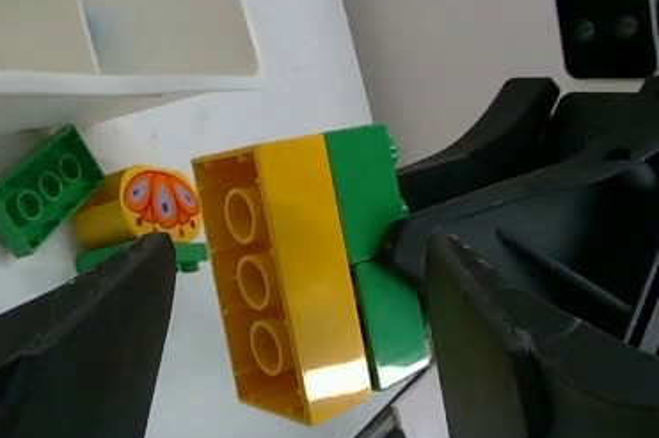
I need to line up with the yellow lego at x=279, y=259. How far sideways?
left 6 millimeters

At what distance from the camera does the yellow lego at x=279, y=259 appear?
1: 628 millimeters
2: 310 millimeters
3: 153 millimeters
4: 1271 millimeters
3

